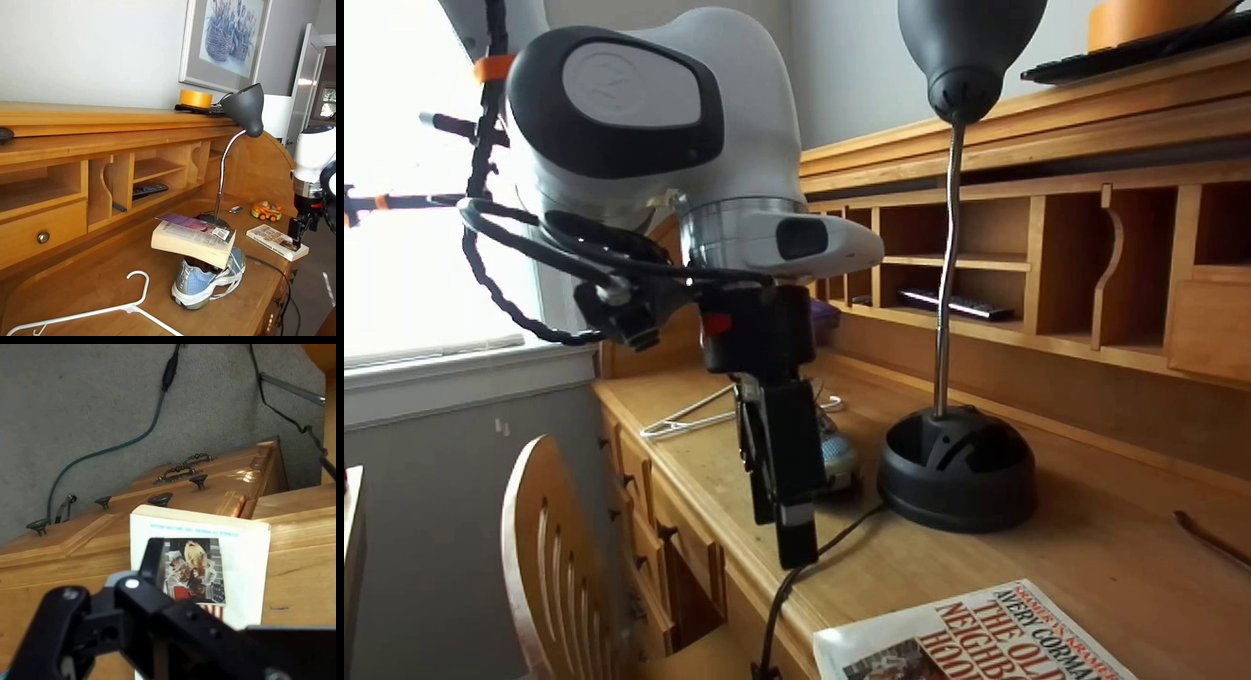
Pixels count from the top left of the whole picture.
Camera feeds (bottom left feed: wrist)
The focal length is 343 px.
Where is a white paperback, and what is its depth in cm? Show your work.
Pixel: (244, 562)
Endpoints: (130, 558), (265, 577)
Apparent span = √((265 - 130)² + (577 - 558)²) = 136 px
True span ≈ 10.6 cm
Depth = focal length · true span / apparent span = 343 · 10.6 / 136 = 26.7 cm
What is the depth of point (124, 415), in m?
1.074
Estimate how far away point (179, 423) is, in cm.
102.8
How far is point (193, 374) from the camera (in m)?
0.971
